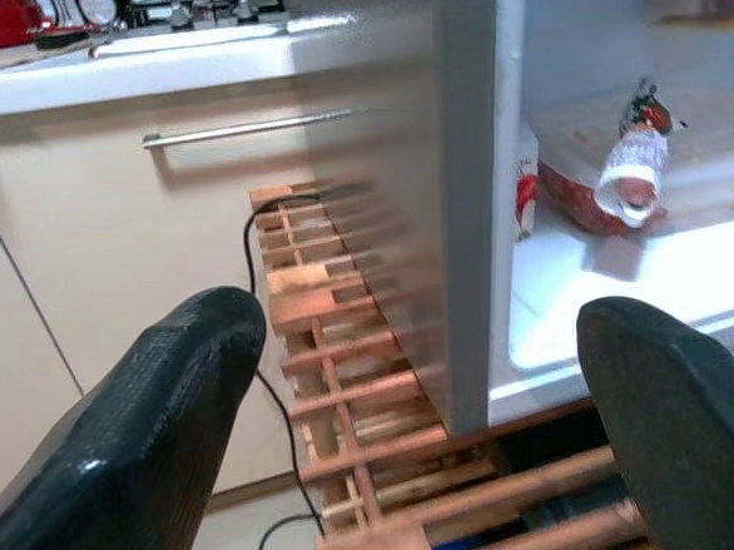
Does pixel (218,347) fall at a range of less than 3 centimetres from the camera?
Nope
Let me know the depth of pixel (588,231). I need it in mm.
360 millimetres
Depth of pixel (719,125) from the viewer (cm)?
35.7 centimetres
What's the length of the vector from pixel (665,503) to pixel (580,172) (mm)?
309 millimetres
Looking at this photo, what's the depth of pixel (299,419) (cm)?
31.1 centimetres
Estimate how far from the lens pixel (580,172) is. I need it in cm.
34.6 centimetres
